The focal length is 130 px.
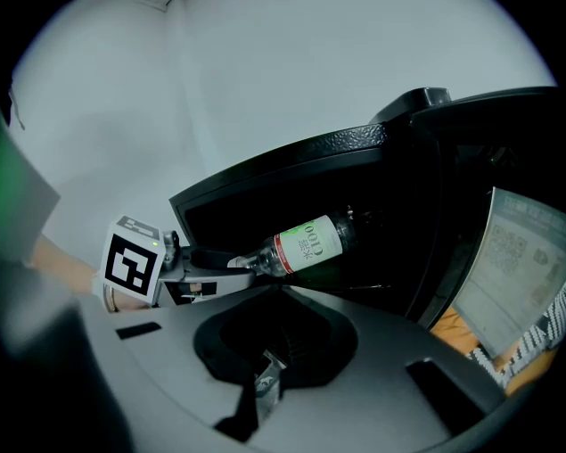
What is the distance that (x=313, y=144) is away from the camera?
10.7cm

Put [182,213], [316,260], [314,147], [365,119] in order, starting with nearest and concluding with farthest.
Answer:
[314,147] → [316,260] → [182,213] → [365,119]

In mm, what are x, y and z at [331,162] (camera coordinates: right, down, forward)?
(43, -56, 109)

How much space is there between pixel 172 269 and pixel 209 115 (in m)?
0.631

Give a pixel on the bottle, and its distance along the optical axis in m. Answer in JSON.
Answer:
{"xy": [305, 246], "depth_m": 0.182}

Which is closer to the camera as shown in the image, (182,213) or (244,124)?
(182,213)

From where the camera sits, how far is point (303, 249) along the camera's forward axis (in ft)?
0.599

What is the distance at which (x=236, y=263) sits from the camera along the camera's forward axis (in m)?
0.214

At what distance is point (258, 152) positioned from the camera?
1.502 feet

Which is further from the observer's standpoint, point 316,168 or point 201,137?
point 201,137

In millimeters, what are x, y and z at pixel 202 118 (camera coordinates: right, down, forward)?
(-356, -477, 440)

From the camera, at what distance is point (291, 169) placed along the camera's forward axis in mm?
123

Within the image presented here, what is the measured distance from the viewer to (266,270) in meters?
0.202

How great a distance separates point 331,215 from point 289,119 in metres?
0.391

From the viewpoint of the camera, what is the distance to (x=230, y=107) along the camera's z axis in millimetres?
398

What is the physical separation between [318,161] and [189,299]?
0.232 meters

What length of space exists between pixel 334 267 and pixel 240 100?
61.5 centimetres

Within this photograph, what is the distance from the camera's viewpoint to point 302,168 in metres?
0.119
